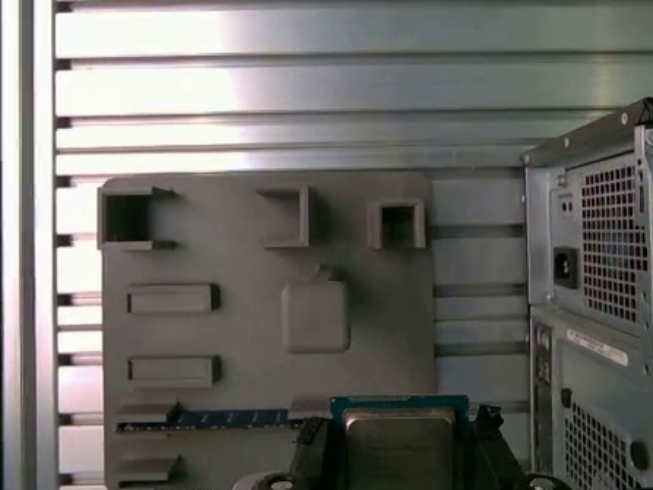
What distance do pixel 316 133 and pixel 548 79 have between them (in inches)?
6.47

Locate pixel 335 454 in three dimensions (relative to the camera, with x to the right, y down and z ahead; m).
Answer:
(0.002, 0.054, 0.153)

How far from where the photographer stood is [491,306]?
1.278ft

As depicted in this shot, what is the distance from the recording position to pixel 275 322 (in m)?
0.390

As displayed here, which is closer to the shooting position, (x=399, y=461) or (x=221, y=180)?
(x=399, y=461)

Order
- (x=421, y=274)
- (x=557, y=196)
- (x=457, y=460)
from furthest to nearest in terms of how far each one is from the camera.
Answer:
(x=421, y=274)
(x=557, y=196)
(x=457, y=460)

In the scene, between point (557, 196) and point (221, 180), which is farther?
point (221, 180)

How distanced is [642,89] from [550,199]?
0.106 m

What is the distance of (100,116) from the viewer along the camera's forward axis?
0.401 meters

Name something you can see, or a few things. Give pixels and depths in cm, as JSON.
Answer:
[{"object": "cpu", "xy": [399, 479], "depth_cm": 15.3}]

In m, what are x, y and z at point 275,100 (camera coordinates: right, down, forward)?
(-0.035, -0.099, 0.394)

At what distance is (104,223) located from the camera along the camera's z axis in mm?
355

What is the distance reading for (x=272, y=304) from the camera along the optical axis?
0.390 metres

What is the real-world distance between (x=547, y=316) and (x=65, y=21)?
0.374 metres

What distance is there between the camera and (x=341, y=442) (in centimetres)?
15.5

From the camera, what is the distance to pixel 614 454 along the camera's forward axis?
256 millimetres

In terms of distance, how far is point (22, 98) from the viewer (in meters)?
0.401

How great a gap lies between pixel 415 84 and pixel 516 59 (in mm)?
72
